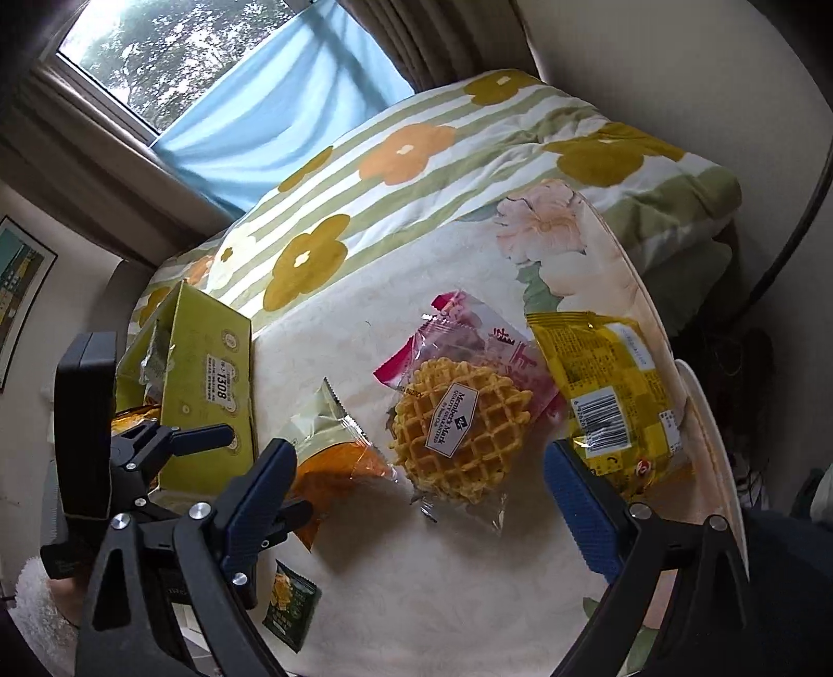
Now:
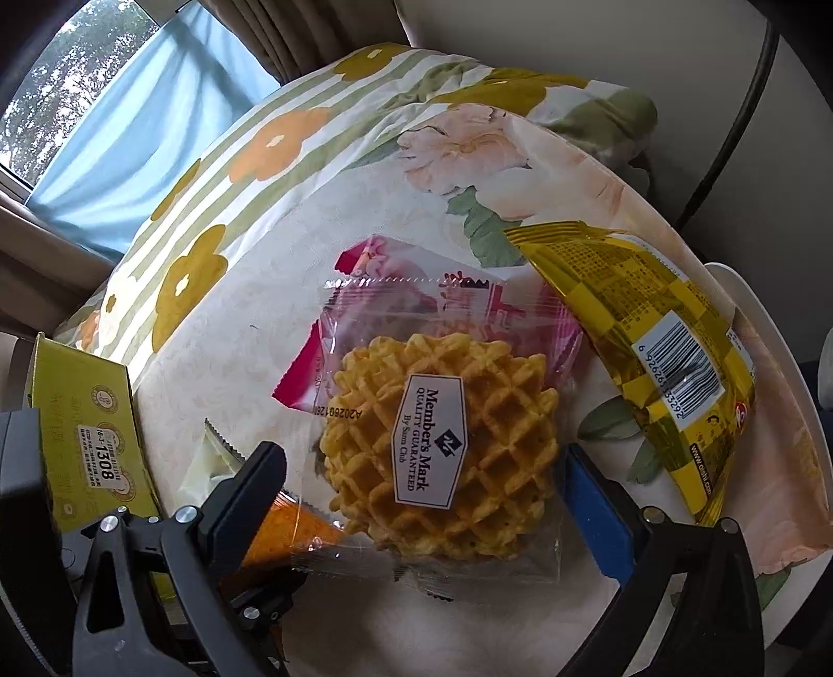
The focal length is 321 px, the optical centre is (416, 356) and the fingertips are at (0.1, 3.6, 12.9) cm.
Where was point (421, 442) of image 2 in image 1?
[448, 418]
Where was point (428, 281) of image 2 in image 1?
[483, 330]
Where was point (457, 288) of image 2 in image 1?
[496, 340]
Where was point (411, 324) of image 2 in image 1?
[465, 354]
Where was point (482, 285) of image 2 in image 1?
[510, 342]
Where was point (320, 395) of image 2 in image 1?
[403, 380]
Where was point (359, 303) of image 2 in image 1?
[440, 332]
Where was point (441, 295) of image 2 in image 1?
[488, 341]
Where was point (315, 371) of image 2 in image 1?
[404, 366]
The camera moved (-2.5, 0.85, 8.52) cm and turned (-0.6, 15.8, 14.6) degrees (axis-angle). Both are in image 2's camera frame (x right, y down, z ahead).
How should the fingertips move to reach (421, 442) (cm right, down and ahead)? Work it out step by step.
Same point in image 1: (448, 418)
Lens distortion: small
Corrected for the turn = (448, 418) rotated by (0.6, -15.8, -14.6) degrees = (374, 416)
Shift in x = 374 − 421 = -47 px
Pixels from centre = 374 − 416 = -42 px
Depth = (focal length × move right − pixels from centre × move ahead) / shift = (321 × (-2.5) − (-42) × 8.52) / (-47) = (-802.5 − (-357.84)) / (-47) = -444.66 / (-47) = 9.5 cm
Right of the camera = (x − centre x) × depth / focal length = (421 − 416) × 9.5 / 321 = 0.1 cm
Down from the camera = (y − centre y) × depth / focal length = (442 − 356) × 9.5 / 321 = 2.5 cm
Offset = (right, down, depth) − fingertips = (0.1, 2.5, 9.5) − (0.1, 3.6, 12.9) = (0.0, -1.1, -3.4) cm
Would the fingertips close on that exact spot? no
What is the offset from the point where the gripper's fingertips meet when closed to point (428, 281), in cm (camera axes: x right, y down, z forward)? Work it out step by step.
Same point in image 1: (483, 330)
Lens distortion: small
Corrected for the turn = (483, 330) rotated by (0.6, -15.8, -14.6) degrees = (385, 322)
Shift in x = 385 − 428 = -43 px
Pixels from centre = 385 − 416 = -31 px
Depth = (focal length × move right − pixels from centre × move ahead) / shift = (321 × (-2.5) − (-31) × 8.52) / (-43) = (-802.5 − (-264.12)) / (-43) = -538.38 / (-43) = 12.5 cm
Right of the camera = (x − centre x) × depth / focal length = (428 − 416) × 12.5 / 321 = 0.5 cm
Down from the camera = (y − centre y) × depth / focal length = (281 − 356) × 12.5 / 321 = -2.9 cm
Offset = (right, down, depth) − fingertips = (0.5, -2.9, 12.5) − (0.1, 3.6, 12.9) = (0.4, -6.5, -0.4) cm
Would the fingertips close on that exact spot? no
